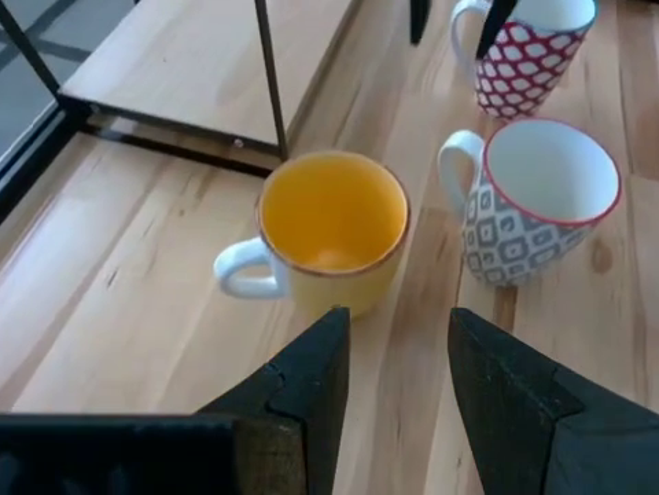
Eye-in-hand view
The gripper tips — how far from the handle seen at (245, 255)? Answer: 162 millimetres.
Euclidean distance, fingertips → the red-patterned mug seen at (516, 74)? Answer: 346 millimetres.
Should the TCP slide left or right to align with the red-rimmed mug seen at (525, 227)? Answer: Right.
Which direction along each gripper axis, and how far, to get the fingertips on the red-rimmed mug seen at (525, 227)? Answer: Right by 84 millimetres, down by 21 millimetres, forward by 156 millimetres.
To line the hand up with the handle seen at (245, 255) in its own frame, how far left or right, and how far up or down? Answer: Left by 79 millimetres, down by 32 millimetres.
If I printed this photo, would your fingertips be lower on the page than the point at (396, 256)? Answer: Yes.
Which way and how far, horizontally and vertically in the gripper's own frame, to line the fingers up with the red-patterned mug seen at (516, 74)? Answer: Right by 120 millimetres, up by 68 millimetres.
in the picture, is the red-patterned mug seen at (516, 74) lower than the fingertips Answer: No.
